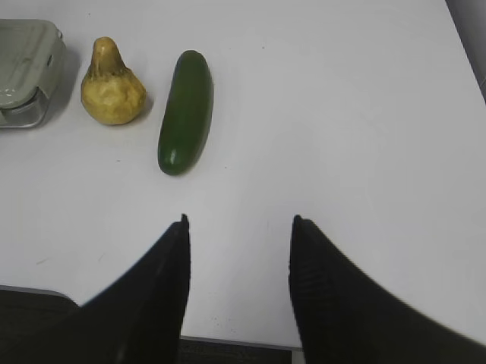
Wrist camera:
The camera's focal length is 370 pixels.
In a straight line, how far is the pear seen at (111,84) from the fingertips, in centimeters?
My estimate: 32.4 centimeters.
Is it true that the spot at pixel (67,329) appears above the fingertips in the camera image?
No.
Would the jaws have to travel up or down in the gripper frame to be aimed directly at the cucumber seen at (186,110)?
Move down.
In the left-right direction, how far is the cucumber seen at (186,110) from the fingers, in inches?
Around 2.1 inches to the left.
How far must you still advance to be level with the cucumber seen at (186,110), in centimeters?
Around 28.9 centimeters to go.
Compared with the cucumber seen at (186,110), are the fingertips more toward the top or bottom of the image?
The fingertips are nearer the bottom of the image than the cucumber seen at (186,110).
